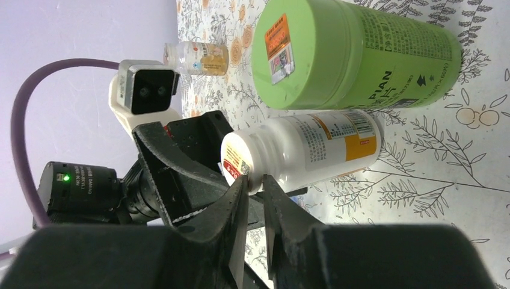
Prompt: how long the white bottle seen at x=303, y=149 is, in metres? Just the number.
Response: 0.113

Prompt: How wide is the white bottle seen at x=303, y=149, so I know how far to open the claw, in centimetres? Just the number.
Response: 4.5

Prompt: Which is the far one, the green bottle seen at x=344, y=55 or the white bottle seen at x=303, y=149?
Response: white bottle

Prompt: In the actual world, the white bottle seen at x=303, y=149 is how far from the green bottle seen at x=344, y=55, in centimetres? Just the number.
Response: 6.6

